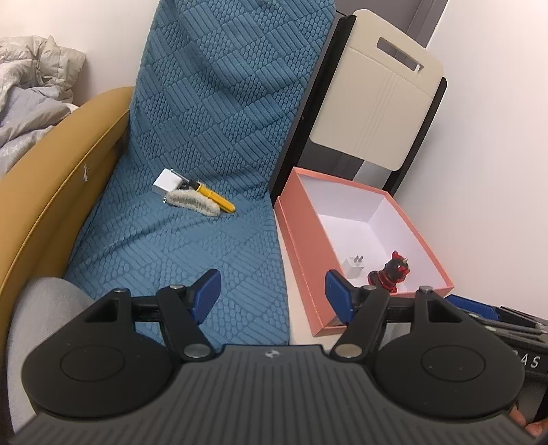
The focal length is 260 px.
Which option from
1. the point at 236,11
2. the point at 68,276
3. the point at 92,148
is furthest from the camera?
the point at 236,11

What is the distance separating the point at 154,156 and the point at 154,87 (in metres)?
0.15

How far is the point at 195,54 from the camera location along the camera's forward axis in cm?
39.4

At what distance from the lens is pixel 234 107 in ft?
1.60

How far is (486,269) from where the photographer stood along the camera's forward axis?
1.528 feet

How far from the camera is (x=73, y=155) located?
0.28 m

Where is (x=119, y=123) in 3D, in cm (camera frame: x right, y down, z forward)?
(-29.3, -17.8, 40.0)

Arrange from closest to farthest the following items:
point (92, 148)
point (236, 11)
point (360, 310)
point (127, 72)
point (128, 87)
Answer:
1. point (360, 310)
2. point (92, 148)
3. point (236, 11)
4. point (128, 87)
5. point (127, 72)

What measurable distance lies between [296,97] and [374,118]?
196 mm

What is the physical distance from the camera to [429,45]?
0.67 meters

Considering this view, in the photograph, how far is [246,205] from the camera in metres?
0.58

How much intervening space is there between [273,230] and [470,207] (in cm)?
53.1

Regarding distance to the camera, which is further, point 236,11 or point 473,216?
point 473,216

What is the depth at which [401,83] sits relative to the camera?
1.605 ft

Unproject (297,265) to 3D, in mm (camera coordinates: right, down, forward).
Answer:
(43, 92, 472)

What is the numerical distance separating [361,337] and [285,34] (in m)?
0.52

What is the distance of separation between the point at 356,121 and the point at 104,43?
84.4 cm

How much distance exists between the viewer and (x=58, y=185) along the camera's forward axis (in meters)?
0.24

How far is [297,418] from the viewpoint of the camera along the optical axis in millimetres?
39

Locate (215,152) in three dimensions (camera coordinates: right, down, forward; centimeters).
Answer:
(-12.4, -13.8, 52.9)

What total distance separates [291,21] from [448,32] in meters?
0.68

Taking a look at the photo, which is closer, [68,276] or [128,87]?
[68,276]

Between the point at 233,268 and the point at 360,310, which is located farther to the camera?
the point at 233,268
